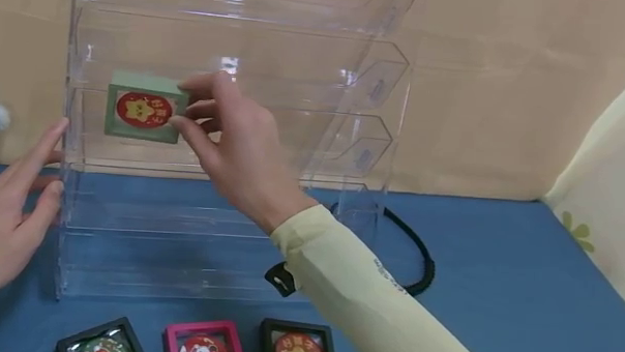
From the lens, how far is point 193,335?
1.563ft

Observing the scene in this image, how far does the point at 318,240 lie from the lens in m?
0.381

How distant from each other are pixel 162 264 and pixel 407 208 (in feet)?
1.232

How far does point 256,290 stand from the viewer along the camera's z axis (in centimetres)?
55.0

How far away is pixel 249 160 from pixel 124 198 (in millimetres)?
265

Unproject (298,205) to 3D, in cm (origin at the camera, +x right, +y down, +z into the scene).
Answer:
(-1.2, 2.6, 40.2)

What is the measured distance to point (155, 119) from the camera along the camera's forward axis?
426 mm

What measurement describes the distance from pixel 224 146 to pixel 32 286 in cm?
27.5

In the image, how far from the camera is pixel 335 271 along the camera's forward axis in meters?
0.370

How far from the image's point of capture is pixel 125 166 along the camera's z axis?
592 mm

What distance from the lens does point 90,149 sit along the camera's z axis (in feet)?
1.881

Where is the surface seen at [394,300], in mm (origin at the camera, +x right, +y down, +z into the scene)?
(55, 98, 382)

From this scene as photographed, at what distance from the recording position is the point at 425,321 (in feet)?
1.235

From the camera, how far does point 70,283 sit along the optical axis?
1.576ft

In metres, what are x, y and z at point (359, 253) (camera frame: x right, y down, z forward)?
(0.033, 0.065, 0.395)
